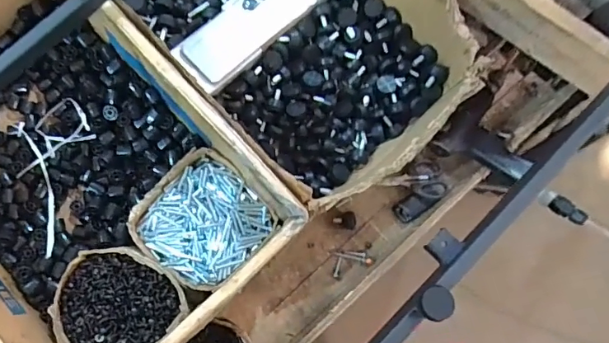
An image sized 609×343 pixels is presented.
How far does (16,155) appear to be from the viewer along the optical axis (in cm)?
63.0

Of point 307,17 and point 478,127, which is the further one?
point 478,127

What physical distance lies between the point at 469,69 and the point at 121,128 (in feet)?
1.513

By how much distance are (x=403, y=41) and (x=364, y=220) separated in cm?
26.9

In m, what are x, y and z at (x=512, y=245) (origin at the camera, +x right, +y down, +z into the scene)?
(0.626, 0.236, 1.675)

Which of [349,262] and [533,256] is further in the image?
[533,256]

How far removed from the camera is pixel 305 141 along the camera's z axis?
0.722m

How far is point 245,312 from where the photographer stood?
27.72 inches

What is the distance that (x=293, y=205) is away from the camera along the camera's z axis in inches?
21.04

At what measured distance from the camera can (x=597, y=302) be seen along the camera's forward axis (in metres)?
1.468

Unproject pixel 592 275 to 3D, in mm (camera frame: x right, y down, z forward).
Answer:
(749, 285, 1477)

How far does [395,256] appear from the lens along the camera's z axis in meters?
0.747

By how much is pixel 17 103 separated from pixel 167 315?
384 millimetres

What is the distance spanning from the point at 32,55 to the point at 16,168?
19.5 centimetres

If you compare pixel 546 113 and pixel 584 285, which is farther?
pixel 584 285

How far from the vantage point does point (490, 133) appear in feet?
2.710

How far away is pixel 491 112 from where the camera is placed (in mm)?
887

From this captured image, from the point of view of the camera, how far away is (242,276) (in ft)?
1.667

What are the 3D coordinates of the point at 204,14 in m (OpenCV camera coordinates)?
(-0.153, -0.235, 0.719)

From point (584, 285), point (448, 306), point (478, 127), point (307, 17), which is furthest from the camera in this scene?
point (584, 285)

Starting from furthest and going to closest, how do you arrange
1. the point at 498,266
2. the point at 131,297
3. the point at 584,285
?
1. the point at 498,266
2. the point at 584,285
3. the point at 131,297

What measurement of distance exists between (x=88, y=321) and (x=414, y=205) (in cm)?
51.7

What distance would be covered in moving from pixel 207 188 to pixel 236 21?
0.249 m
